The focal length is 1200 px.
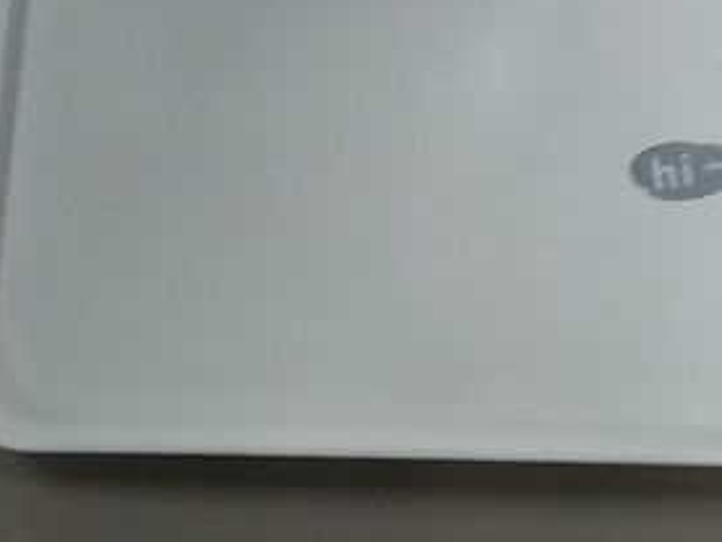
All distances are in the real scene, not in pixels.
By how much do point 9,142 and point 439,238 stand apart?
12.7 centimetres

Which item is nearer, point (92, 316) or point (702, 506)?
point (702, 506)

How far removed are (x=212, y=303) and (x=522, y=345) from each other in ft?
0.277

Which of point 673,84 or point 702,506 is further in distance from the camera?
point 673,84

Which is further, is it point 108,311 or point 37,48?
point 37,48

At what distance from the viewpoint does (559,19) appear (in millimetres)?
340

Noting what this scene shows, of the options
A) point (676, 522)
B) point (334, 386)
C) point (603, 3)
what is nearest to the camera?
point (676, 522)

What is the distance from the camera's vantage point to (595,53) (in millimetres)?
336

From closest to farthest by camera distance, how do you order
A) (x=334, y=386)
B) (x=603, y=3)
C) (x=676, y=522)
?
(x=676, y=522)
(x=334, y=386)
(x=603, y=3)

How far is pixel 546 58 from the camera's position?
0.337 metres

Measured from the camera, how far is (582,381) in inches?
12.17

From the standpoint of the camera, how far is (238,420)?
0.317 metres

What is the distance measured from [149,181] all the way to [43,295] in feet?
0.143

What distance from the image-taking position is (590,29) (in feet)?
1.109

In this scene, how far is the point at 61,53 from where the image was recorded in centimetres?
35.7

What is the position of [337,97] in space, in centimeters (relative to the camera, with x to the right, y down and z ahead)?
(-0.7, -4.8, 34.2)

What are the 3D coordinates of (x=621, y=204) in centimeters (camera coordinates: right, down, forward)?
(6.9, -1.7, 32.2)

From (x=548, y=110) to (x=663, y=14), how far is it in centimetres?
4.1

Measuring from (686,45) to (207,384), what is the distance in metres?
0.158

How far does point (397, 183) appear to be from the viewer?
332mm

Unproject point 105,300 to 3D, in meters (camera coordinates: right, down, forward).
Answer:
(-0.070, 0.008, 0.333)

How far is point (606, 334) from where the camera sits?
31.2cm

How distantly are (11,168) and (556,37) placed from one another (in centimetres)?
15.7
